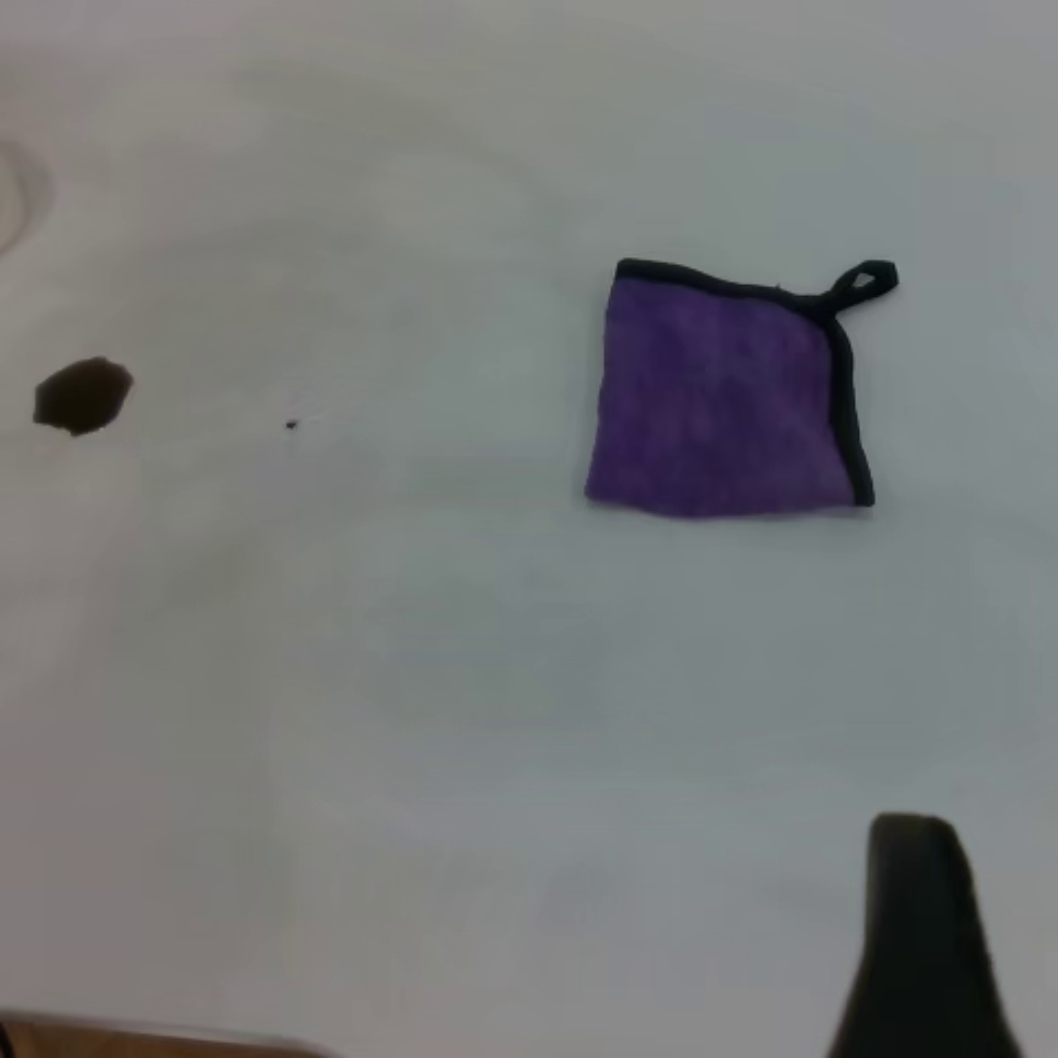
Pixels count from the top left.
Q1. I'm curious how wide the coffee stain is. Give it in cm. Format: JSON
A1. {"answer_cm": 3.7}

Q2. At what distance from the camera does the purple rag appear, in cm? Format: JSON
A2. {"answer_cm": 56.2}

